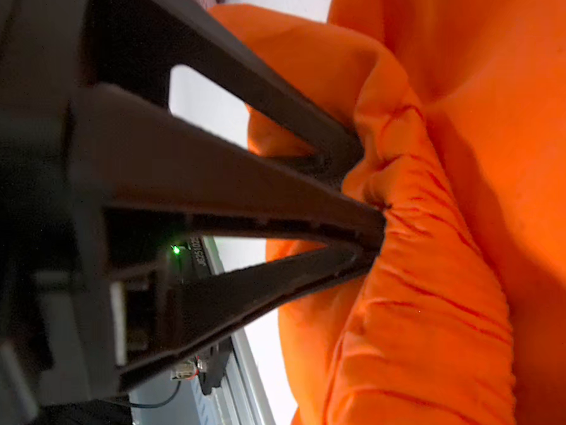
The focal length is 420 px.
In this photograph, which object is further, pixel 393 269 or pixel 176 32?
pixel 176 32

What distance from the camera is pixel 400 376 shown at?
0.078m

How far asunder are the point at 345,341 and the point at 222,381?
28.0cm

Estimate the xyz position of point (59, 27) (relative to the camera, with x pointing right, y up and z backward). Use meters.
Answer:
(-0.038, 0.030, -0.094)

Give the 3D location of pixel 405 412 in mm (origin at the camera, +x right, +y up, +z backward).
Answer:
(23, -35, -74)

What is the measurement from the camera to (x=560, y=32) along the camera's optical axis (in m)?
0.080

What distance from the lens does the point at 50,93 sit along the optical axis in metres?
0.084

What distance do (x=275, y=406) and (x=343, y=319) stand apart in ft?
0.497

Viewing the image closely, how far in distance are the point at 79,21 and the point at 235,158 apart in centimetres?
3.4

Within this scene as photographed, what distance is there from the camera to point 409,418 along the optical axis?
2.89 inches

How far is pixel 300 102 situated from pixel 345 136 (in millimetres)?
16

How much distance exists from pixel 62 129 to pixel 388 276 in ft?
0.206

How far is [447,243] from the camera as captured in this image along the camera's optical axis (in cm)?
9.2

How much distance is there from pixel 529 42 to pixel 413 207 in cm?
4.2

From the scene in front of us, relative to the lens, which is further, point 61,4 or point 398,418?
point 61,4

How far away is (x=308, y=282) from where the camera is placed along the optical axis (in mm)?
121

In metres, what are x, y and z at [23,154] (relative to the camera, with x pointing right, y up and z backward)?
(-0.039, 0.008, -0.082)

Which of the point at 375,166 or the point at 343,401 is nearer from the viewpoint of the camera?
the point at 343,401

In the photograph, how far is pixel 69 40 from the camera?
0.305ft

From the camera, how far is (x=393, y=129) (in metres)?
0.112

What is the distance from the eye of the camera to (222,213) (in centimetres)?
9.5
